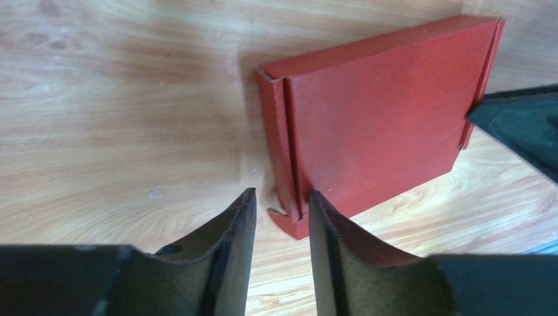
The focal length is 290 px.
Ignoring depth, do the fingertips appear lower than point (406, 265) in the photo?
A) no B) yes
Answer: A
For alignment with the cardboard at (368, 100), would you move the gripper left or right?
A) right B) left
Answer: A
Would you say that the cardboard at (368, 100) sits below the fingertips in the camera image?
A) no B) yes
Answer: A
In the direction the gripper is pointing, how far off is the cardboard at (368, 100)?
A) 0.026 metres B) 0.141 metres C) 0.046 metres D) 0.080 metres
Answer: A
